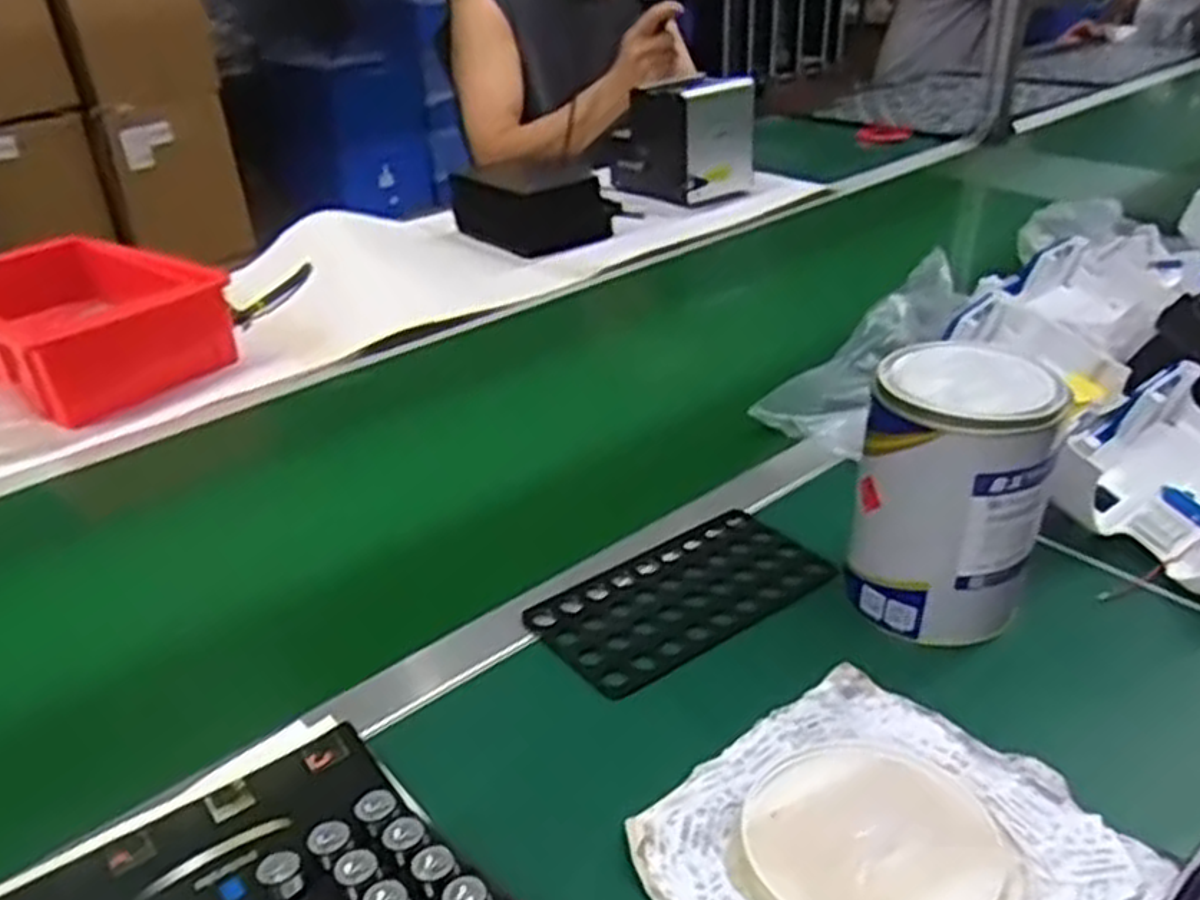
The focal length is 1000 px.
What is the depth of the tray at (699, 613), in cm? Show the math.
Opposite edges: (563, 661), (797, 543)
Physical span ≈ 17.3 cm
Apparent span = √((797 - 563)² + (661 - 543)²) = 262 px
Depth = focal length × physical span / apparent span = 1000 × 17.3 / 262 = 66.0 cm
